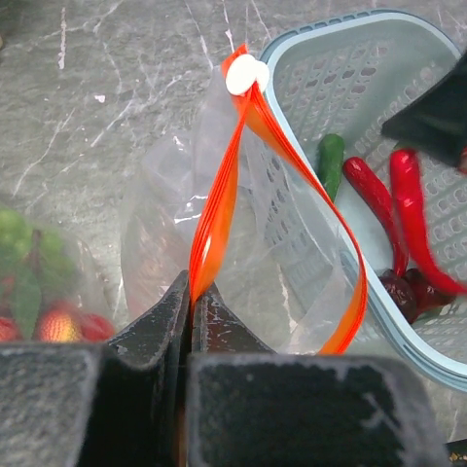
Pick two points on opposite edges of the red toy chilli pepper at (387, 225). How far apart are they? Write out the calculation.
Actual span ≈ 13.7 cm
Edges: (353, 157), (407, 264)
Span in the image = √((407 - 353)² + (264 - 157)²) = 120 px
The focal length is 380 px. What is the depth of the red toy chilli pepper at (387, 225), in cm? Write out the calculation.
Depth = focal length · actual span / span in the image = 380 · 13.7 / 120 = 43.4 cm
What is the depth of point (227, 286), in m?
0.400
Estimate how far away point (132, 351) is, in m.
0.084
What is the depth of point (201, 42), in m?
0.515
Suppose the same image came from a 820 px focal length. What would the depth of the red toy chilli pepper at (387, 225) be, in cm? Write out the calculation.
Depth = focal length · actual span / span in the image = 820 · 13.7 / 120 = 93.6 cm
